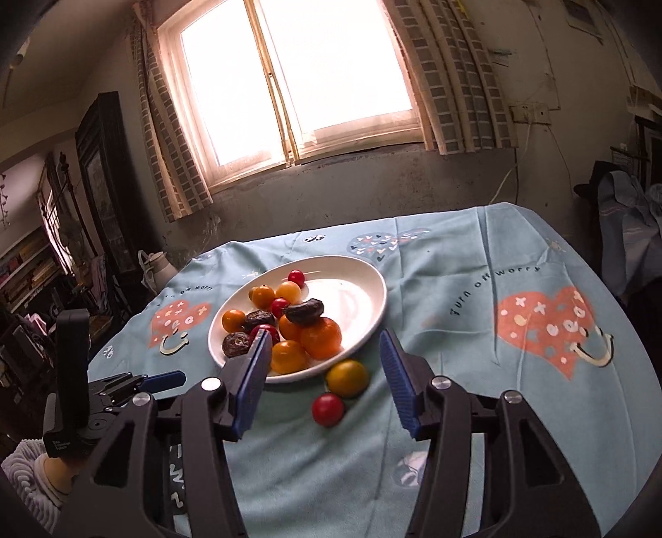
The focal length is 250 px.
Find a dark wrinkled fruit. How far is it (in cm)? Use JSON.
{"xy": [304, 314], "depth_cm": 26.7}
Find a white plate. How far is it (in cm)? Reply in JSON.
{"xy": [350, 288], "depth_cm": 38.2}
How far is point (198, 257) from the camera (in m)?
0.72
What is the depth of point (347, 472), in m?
0.16
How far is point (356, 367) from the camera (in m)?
0.23
